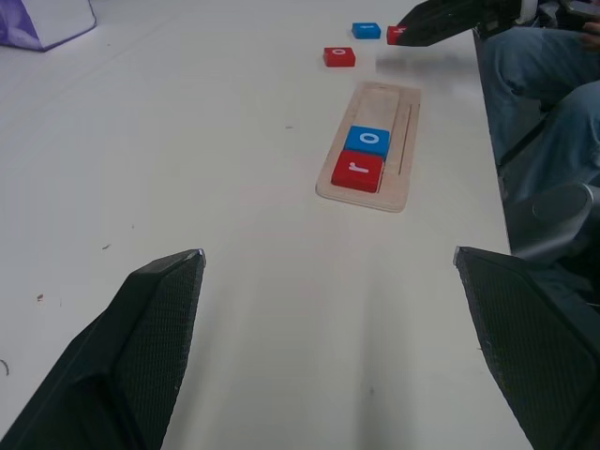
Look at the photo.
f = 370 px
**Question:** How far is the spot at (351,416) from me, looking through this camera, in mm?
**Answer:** It's roughly 153 mm from the lens.

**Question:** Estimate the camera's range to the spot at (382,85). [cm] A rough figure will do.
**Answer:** Roughly 35 cm.

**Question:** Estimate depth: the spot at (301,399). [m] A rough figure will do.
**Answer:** 0.16 m or so.

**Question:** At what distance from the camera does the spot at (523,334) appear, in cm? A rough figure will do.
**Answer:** Close to 7 cm.

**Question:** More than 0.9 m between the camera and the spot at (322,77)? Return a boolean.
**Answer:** false

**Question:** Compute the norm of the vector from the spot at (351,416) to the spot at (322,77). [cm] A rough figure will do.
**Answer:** 31 cm

